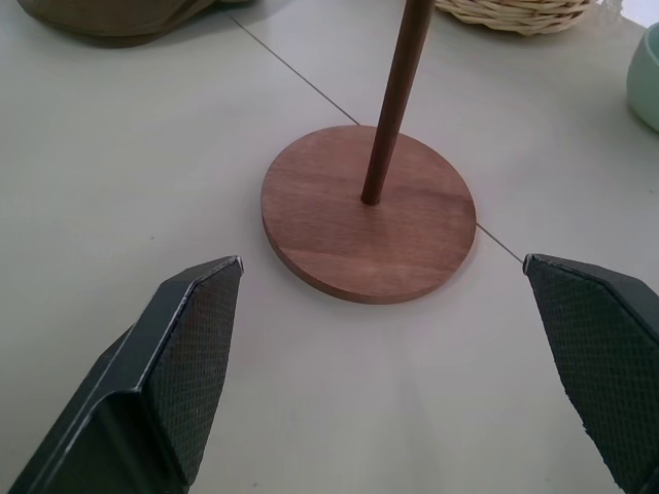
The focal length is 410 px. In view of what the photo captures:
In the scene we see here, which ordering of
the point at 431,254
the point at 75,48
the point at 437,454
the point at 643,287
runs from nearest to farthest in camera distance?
the point at 643,287
the point at 437,454
the point at 431,254
the point at 75,48

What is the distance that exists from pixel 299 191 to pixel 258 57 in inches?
6.88

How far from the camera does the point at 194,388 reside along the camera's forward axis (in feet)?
0.231

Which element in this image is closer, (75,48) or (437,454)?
(437,454)

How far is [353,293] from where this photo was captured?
0.765 ft

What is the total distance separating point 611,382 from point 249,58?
0.374m

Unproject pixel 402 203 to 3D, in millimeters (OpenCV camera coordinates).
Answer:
(52, -29, 275)

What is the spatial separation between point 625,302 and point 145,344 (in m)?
0.079

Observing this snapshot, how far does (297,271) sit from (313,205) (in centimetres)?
4.9

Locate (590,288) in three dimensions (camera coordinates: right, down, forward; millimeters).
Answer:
(50, 8, 76)

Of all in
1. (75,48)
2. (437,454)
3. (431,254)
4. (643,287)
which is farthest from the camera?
(75,48)

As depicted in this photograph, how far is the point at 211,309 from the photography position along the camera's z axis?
0.080 m

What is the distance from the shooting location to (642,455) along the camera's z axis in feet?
0.214

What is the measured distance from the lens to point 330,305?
0.239m

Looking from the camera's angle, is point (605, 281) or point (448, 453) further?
point (448, 453)

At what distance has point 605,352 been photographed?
7.1 cm

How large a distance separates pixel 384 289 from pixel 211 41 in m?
0.291

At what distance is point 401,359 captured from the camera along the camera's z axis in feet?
0.738

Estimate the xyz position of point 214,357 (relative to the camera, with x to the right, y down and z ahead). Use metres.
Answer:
(-0.022, 0.022, 0.081)

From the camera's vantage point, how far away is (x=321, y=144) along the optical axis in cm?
29.8

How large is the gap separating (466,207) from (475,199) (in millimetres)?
28

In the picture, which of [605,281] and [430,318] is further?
[430,318]

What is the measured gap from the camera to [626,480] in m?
0.067
